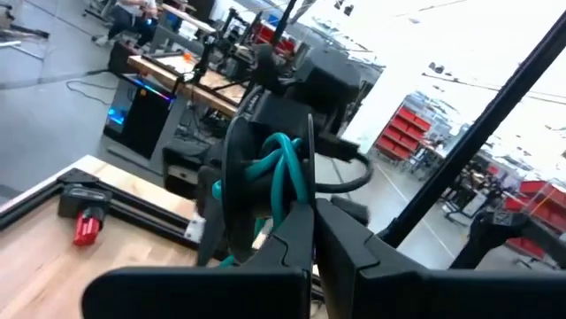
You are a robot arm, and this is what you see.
The distance between the lens and the surface at (158,122) is 229.7 cm.
In this image, the surface at (16,74) is behind the surface at (347,63) by roughly 216.9 cm.
The camera depth at the surface at (55,242) is 52.5 cm.
Seen from the camera, the surface at (177,72) lies at a depth of 211.9 cm.
Relative to the camera, the surface at (298,229) sits at a depth of 7.6 cm.
The real-world distance between the surface at (158,122) and the surface at (77,250) is approximately 193.0 cm.
